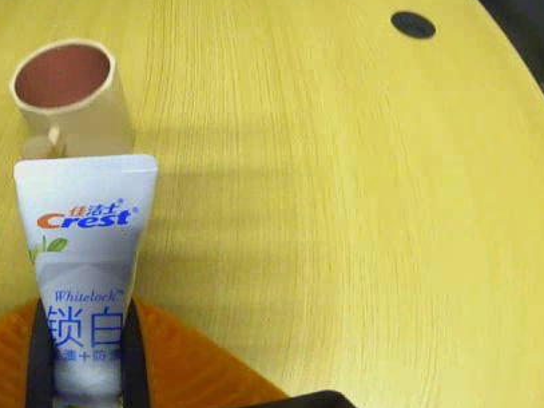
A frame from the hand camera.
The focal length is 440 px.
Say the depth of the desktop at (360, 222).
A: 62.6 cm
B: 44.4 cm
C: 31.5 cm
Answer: C
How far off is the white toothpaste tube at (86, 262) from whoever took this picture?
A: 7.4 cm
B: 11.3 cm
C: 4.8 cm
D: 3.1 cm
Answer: B
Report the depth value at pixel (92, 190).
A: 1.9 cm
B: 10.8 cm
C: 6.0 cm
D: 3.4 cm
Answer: B
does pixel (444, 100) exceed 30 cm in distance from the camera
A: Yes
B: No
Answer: A
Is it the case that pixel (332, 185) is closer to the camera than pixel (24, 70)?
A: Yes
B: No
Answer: B
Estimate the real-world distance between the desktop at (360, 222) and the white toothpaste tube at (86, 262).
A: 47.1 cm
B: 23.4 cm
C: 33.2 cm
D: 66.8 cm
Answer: B
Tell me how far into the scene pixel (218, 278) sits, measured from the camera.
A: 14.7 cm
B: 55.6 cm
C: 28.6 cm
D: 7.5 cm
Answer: C
